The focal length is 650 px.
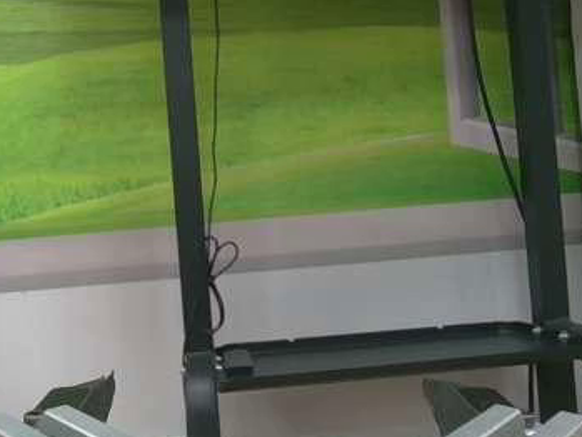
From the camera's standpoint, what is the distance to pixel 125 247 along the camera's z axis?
3.419 feet

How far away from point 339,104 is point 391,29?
15.0cm

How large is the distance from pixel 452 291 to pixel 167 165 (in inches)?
19.98

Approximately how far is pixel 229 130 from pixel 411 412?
54.7 centimetres

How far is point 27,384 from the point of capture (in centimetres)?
102.1

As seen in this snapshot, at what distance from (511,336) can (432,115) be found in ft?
1.222

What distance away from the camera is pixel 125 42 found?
41.51 inches

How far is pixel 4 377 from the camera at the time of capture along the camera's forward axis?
1.018 meters

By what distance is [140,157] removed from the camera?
104.9cm

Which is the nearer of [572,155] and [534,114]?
[534,114]

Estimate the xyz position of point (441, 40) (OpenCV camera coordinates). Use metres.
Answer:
(0.243, -0.290, 1.098)

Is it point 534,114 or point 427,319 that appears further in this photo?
point 427,319

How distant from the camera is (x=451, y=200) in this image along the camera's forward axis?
1091 mm

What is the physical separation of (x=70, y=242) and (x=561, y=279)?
753 mm

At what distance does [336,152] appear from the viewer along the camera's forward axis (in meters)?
1.077

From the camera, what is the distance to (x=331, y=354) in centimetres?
90.2

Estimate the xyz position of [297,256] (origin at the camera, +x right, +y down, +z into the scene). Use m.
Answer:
(0.009, 0.062, 1.066)

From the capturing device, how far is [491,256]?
1094 millimetres

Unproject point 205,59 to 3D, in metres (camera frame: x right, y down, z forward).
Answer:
(-0.139, -0.258, 1.060)

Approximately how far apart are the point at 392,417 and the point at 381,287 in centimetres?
21.4

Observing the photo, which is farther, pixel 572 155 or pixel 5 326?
pixel 572 155
